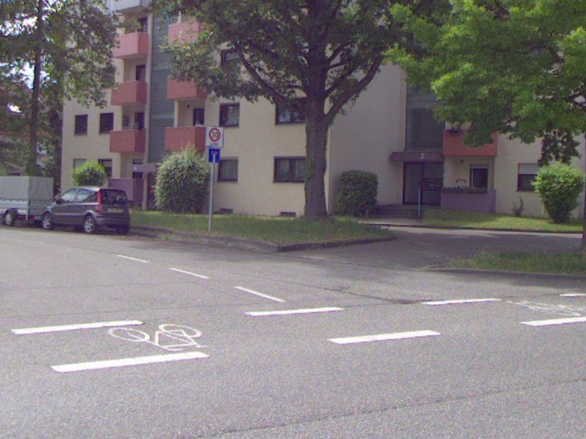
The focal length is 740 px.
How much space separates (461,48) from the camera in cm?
1808

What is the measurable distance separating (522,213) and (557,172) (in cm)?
232

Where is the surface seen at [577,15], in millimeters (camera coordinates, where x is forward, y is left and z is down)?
(14074, -5097, -3585)

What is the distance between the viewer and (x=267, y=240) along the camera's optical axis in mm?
18516

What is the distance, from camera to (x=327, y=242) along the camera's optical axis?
20.2m

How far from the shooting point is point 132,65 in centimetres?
4281

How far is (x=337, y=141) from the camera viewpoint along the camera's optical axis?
34.6m

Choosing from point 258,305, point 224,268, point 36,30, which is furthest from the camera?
point 36,30

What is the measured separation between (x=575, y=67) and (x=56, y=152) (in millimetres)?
43502

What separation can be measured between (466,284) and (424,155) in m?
25.5

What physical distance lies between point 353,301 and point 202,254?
18.7 ft

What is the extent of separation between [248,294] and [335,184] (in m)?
24.4

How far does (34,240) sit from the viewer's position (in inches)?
661

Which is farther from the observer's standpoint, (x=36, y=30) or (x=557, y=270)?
(x=36, y=30)

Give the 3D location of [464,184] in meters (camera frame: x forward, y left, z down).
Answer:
(35.66, -7.83, -1.64)

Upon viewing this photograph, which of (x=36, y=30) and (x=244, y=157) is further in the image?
(x=244, y=157)

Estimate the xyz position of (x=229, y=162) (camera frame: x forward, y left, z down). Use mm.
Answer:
(37928, 3299, -2853)

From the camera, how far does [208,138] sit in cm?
2111

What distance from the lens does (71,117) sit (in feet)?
150

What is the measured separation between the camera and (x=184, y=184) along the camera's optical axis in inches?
1383

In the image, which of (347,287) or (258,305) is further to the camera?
(347,287)

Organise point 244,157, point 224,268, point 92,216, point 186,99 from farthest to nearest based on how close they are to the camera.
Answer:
point 186,99
point 244,157
point 92,216
point 224,268

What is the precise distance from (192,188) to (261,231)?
16472 millimetres
